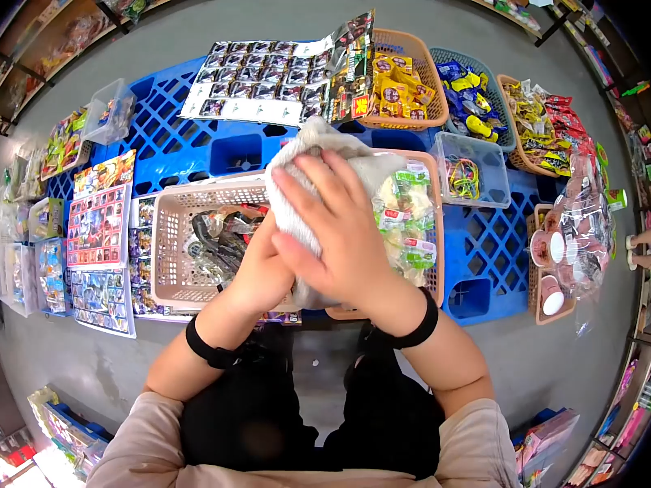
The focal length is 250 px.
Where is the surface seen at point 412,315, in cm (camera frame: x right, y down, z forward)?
(8.7, 7.0, 23.2)

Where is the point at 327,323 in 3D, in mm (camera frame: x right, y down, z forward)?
(9, 224, 682)

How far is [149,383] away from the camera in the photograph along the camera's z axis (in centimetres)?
22.3

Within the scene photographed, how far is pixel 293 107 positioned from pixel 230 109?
0.554 ft

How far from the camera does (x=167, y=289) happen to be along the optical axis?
18.64 inches

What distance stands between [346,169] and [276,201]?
0.068m

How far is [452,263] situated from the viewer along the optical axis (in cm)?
53.9

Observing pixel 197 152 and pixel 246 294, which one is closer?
pixel 246 294

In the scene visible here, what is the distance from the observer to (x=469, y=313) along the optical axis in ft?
2.006

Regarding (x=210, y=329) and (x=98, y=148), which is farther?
(x=98, y=148)

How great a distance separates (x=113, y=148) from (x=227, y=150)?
432 millimetres

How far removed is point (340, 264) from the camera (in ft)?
0.668

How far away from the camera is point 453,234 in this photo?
0.537 metres

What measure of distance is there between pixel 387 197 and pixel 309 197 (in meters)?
0.307

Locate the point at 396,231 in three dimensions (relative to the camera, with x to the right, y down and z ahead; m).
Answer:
(0.132, -0.023, 0.453)

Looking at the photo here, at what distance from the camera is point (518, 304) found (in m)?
0.550

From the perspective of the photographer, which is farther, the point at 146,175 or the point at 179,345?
the point at 146,175

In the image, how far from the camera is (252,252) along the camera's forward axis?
0.221 m

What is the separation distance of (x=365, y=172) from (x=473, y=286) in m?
0.600

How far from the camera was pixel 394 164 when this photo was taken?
23.6cm

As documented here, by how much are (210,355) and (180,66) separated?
836 mm
